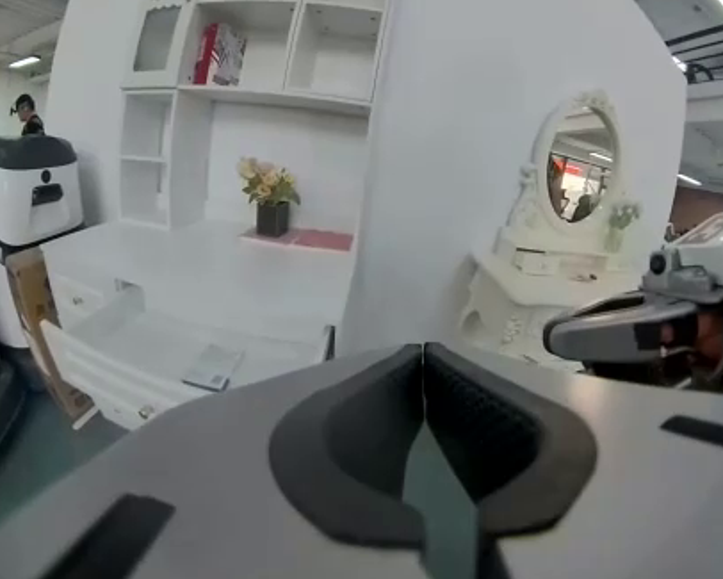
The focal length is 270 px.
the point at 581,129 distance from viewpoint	32.6 inches
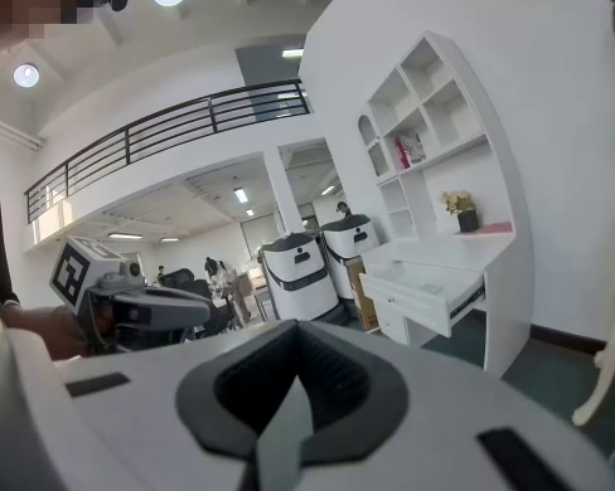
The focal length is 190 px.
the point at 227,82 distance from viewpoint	100.3 inches
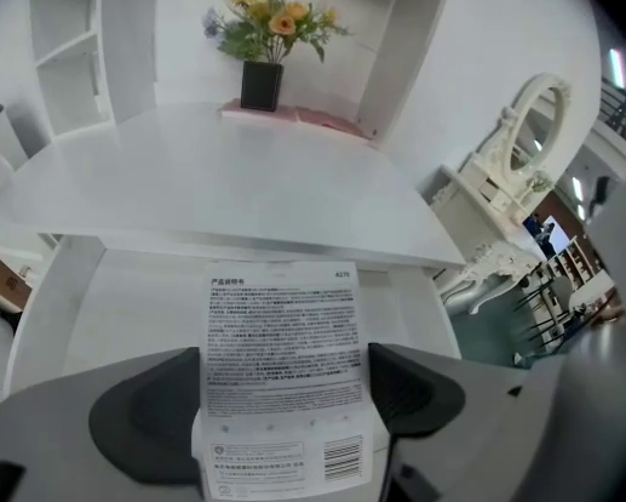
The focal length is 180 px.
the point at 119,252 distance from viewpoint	7.9 inches
